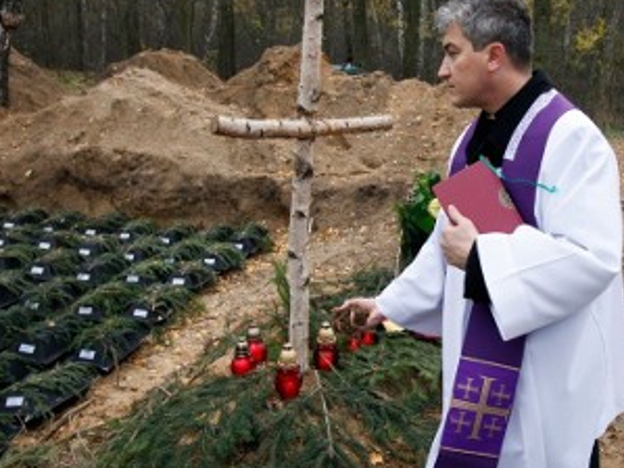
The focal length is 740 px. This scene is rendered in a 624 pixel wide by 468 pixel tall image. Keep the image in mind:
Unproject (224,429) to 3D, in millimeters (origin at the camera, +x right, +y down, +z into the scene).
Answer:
(-389, 890, 3389)

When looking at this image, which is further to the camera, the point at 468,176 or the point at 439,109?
the point at 439,109

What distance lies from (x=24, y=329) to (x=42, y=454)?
235 cm

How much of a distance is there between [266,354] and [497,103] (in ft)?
7.43

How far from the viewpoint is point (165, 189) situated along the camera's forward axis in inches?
394

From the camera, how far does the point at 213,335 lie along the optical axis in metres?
6.24

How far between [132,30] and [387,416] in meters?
26.5

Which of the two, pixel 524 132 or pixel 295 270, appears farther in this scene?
pixel 295 270

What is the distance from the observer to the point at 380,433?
3.51 meters

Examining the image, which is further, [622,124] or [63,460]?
[622,124]

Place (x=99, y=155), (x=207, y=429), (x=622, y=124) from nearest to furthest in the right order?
(x=207, y=429), (x=99, y=155), (x=622, y=124)

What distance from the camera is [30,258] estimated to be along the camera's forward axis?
7.67m

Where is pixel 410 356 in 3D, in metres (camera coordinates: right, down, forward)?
(0.55, 0.68, 4.04)

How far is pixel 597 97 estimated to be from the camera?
29.7m

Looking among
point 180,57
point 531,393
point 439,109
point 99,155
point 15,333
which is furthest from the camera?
point 180,57

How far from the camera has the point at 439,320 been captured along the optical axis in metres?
2.51

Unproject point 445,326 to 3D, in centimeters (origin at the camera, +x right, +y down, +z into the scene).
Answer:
(42, 29, 225)

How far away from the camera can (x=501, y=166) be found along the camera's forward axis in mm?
2112

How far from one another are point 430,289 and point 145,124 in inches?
365

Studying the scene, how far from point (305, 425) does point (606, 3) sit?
87.4 feet

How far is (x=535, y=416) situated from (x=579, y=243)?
20.1 inches

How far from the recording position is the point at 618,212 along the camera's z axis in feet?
6.37

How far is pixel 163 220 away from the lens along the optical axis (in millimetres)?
9970
